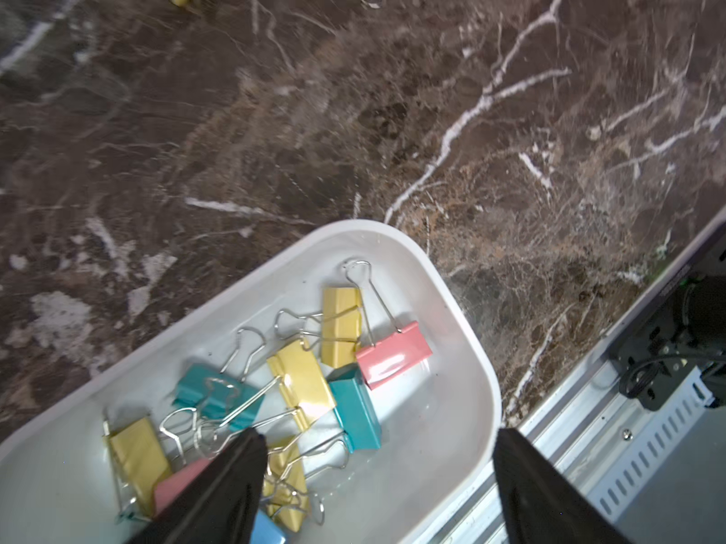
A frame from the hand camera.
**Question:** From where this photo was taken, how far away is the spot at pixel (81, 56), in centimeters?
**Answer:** Estimated at 20.4 cm.

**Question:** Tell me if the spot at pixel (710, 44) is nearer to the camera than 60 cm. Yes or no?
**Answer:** yes

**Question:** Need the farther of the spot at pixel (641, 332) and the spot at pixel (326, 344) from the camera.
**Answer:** Probably the spot at pixel (641, 332).

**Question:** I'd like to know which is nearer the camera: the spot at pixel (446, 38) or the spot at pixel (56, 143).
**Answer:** Going with the spot at pixel (56, 143).

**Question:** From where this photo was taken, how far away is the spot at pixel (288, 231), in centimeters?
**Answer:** Maybe 22.3 cm.

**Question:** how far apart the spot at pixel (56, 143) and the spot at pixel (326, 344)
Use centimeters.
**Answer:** That's roughly 20.6 cm.

